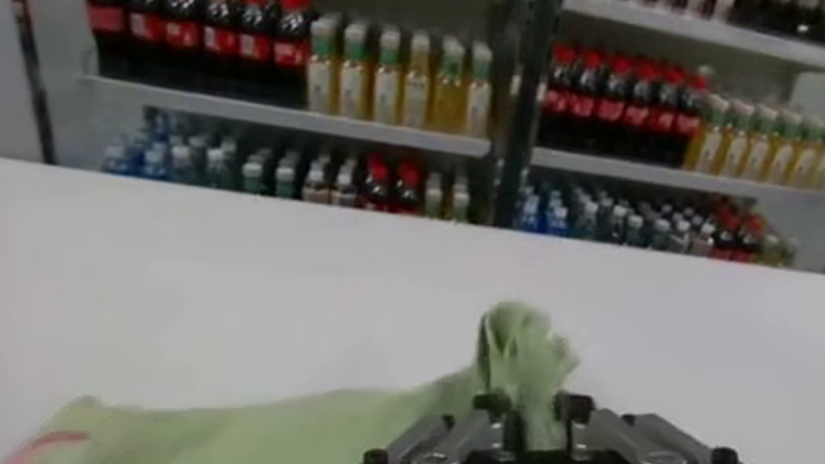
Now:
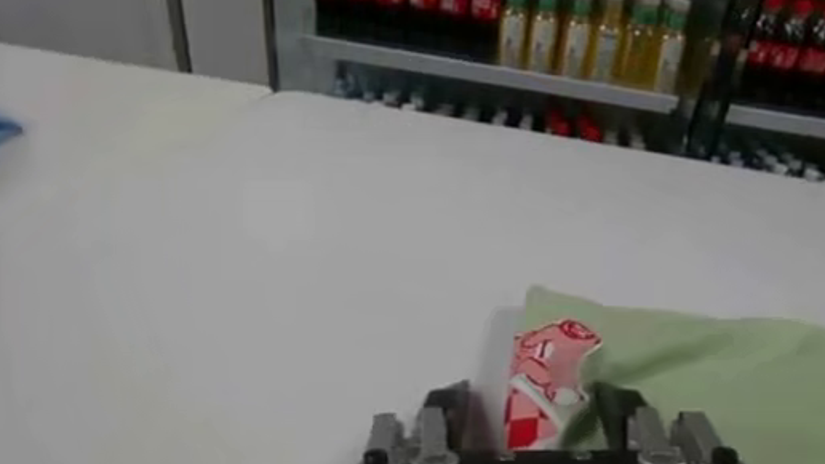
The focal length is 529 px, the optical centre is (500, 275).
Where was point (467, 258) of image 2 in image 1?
[74, 357]
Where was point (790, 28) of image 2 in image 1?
[584, 79]
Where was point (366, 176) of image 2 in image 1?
[3, 262]
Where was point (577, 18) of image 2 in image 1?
[386, 66]
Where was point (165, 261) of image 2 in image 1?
out of view
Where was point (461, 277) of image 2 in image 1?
[50, 382]
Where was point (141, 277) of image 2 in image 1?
out of view
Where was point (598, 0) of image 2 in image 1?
[404, 50]
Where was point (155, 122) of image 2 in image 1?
out of view
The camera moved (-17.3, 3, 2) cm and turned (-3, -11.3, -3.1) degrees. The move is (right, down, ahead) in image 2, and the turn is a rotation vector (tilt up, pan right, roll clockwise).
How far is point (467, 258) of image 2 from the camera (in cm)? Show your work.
Match in image 1: (74, 357)
Lens distortion: small
Corrected for the turn = (74, 357) rotated by (3, 11.3, 3.1) degrees = (223, 303)
Disparity in x = 223 - 467 = -244 px
Pixels from centre = 223 - 500 = -277 px
Depth = (focal length × move right - pixels from centre × move ahead) / disparity = (529 × (-17.3) - (-277) × 2) / (-244) = (-9151.7 - (-554)) / (-244) = -8597.7 / (-244) = 35.2 cm
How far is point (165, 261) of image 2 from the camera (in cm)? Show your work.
Match in image 1: out of view, so can't triangulate
Estimated depth ≈ 29.4 cm
